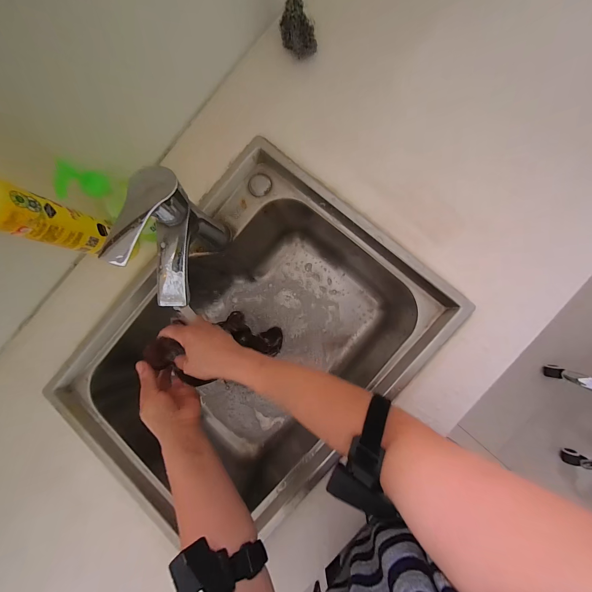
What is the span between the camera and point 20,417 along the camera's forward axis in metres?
0.738

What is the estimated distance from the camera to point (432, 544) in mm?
178

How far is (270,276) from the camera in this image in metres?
0.617

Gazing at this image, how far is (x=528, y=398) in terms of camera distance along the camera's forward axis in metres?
1.099

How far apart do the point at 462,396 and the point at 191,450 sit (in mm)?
382

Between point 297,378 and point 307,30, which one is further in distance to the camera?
point 307,30

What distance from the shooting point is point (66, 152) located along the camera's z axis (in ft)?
1.345

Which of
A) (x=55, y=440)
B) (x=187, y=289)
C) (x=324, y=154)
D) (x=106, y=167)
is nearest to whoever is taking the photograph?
(x=187, y=289)

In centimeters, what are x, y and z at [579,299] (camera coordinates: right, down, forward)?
(130.2, 1.6, 116.6)

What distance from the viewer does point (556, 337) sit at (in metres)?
1.249

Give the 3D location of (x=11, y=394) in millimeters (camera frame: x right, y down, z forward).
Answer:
(-771, 266, 689)

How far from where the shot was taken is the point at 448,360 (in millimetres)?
375

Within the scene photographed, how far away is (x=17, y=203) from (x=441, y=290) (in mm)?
523

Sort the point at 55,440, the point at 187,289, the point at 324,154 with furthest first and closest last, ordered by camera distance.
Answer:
the point at 55,440, the point at 324,154, the point at 187,289

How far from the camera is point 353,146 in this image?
1.383 feet

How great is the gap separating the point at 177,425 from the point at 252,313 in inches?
12.33

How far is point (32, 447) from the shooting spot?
31.37 inches

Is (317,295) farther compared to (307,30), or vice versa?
(317,295)

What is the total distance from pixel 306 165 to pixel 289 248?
0.218 m

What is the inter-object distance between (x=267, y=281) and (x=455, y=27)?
2.244 feet

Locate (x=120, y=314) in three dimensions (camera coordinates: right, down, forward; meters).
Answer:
(-0.307, 0.033, 0.445)

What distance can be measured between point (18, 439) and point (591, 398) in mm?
1990

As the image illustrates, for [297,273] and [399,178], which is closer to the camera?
[399,178]
